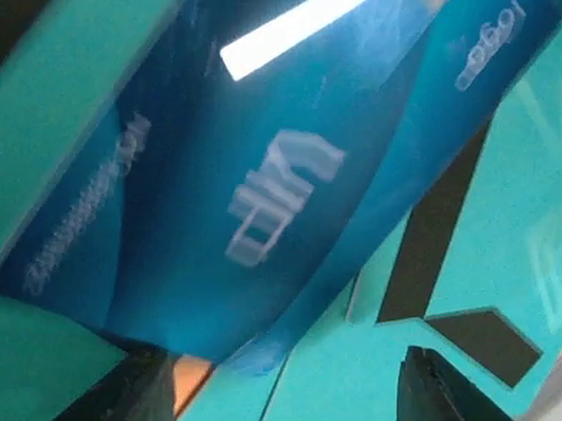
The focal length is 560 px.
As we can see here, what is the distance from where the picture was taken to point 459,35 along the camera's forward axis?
0.086 meters

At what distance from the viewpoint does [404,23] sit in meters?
0.080

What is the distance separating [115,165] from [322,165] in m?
0.031

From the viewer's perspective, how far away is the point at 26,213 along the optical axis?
0.238 feet

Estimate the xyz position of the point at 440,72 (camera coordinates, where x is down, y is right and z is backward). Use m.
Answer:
(-0.022, 0.025, -0.088)

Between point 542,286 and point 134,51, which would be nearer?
point 134,51

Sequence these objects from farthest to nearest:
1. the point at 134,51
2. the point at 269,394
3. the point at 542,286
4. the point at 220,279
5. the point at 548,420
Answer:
the point at 548,420 > the point at 542,286 > the point at 269,394 > the point at 220,279 > the point at 134,51

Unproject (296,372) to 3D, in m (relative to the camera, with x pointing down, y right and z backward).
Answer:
(0.031, 0.003, -0.111)

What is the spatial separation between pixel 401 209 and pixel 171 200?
4.2cm

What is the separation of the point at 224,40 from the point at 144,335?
48mm

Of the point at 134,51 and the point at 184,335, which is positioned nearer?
the point at 134,51

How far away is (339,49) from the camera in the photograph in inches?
3.08

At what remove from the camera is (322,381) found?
0.116 meters

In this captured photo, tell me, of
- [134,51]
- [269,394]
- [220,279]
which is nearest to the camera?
[134,51]

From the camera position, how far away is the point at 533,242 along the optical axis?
4.91 inches

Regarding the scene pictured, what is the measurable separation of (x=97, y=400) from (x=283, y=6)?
0.056 metres

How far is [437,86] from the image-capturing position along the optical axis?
0.292 ft

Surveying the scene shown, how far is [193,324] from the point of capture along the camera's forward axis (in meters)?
0.093

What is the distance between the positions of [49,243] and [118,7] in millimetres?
33

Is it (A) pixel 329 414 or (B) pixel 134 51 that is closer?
(B) pixel 134 51

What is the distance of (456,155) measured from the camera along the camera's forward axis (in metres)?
0.100

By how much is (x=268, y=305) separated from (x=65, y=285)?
0.034 meters

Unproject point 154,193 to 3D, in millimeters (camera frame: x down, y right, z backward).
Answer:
(-2, -18, -78)
